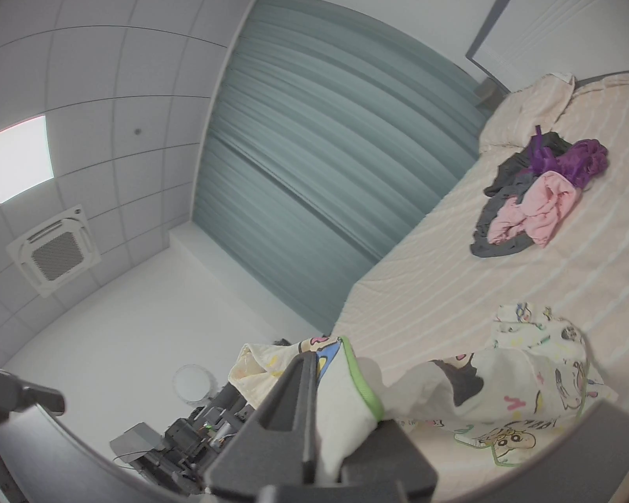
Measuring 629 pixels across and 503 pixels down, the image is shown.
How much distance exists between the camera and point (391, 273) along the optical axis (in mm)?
1235

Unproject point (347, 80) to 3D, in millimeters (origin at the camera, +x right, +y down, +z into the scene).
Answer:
(275, -1405, 1354)

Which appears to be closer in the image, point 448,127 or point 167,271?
point 448,127

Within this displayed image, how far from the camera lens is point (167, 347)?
213.8cm

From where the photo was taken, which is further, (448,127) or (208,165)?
(208,165)

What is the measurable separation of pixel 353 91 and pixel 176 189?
250.8 centimetres

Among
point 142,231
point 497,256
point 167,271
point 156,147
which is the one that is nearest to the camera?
point 497,256

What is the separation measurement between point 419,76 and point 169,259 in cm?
390.6

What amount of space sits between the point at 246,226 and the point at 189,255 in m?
1.102

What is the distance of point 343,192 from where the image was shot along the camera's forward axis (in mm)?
1847

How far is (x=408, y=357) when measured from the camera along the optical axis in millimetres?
551

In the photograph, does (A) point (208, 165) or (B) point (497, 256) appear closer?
(B) point (497, 256)

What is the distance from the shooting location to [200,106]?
1832 mm

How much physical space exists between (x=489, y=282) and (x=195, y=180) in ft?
10.875

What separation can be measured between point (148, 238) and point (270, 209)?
1986 millimetres

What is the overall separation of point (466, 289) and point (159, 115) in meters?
2.693

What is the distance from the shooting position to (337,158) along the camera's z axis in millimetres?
1721

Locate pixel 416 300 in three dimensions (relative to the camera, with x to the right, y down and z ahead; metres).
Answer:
(0.409, 0.199, 0.754)

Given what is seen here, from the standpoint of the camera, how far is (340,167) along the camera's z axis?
1.744 metres

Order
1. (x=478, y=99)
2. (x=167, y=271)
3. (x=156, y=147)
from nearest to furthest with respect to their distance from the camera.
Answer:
(x=478, y=99), (x=156, y=147), (x=167, y=271)

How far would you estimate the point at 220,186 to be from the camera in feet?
8.171

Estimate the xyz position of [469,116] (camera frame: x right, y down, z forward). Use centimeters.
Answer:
(122.3, -105.5, 116.1)

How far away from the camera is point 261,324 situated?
2.727m
